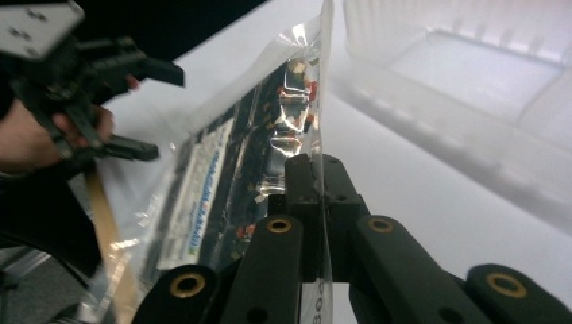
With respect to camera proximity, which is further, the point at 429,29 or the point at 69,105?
the point at 429,29

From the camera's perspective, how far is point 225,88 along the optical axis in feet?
1.249

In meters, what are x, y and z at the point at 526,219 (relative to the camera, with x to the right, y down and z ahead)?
(0.160, 0.038, 0.192)

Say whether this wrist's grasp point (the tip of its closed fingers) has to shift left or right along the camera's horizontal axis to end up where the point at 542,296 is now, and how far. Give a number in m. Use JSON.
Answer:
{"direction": "right", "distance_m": 0.036}

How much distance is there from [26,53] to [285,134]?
8.57 inches

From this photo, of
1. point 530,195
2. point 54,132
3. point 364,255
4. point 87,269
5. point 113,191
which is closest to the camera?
point 364,255

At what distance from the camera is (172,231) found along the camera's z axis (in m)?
0.273

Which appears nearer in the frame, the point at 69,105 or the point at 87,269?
the point at 69,105

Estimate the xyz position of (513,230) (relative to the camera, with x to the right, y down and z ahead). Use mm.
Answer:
(150, 45, 191)

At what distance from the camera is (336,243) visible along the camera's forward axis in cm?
7.7

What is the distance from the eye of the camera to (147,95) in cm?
42.9

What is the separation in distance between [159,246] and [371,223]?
0.812ft

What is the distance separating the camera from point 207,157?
0.315m

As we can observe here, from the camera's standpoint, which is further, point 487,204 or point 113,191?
point 113,191

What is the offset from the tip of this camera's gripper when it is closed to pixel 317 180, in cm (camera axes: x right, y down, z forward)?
(0.1, -0.1, -2.2)

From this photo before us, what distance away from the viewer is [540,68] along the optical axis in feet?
0.855

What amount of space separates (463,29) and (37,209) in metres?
0.584

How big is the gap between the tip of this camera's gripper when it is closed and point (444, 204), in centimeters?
15.1

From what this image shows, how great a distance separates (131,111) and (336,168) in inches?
15.79

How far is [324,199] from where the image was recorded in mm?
82

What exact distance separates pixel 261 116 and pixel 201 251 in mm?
153

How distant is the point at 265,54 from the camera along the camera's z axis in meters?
0.401

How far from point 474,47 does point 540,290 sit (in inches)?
12.58

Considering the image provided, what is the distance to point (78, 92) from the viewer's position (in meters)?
0.263

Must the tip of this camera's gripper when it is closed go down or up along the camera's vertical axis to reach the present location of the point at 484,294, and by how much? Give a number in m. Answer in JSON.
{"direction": "down", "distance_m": 0.017}

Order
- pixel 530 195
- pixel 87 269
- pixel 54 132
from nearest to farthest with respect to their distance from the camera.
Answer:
pixel 530 195 < pixel 54 132 < pixel 87 269

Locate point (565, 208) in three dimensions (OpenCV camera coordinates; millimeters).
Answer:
(182, 31, 190)
